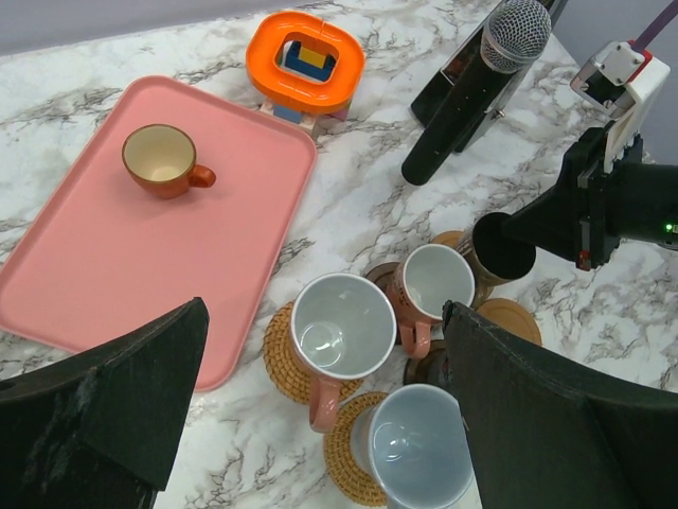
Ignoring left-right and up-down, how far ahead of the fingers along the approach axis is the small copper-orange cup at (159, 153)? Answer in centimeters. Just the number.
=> 24.3
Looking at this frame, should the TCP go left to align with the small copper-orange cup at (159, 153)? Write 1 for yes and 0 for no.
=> 1
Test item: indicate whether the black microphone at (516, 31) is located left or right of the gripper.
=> right
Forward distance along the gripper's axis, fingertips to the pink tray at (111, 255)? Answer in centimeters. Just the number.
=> 17.5
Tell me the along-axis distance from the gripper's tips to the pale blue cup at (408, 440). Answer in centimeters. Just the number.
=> 2.9
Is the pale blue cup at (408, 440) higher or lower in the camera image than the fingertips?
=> lower
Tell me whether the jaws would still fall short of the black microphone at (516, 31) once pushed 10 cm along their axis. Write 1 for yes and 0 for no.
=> 1
